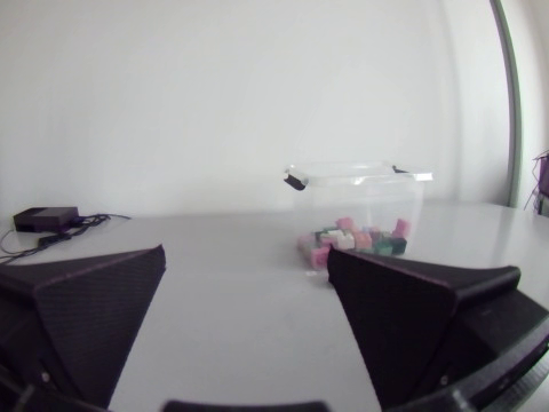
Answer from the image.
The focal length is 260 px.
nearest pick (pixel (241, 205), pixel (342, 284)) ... pixel (342, 284)
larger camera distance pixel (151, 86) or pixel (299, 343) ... pixel (151, 86)
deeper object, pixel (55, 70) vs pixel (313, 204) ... pixel (55, 70)
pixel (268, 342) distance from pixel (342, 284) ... 9.8 in
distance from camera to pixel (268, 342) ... 11.7 in
